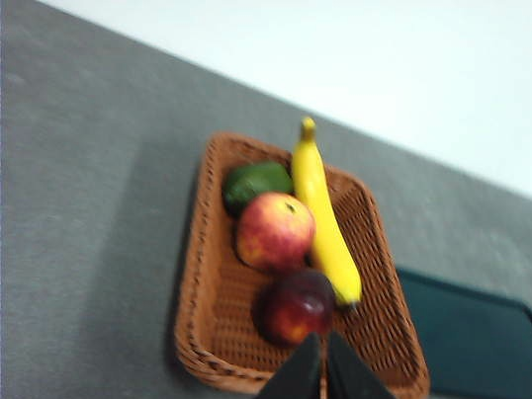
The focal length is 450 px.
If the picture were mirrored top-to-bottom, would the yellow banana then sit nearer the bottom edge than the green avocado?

no

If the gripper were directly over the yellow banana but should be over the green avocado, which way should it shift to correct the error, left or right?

left

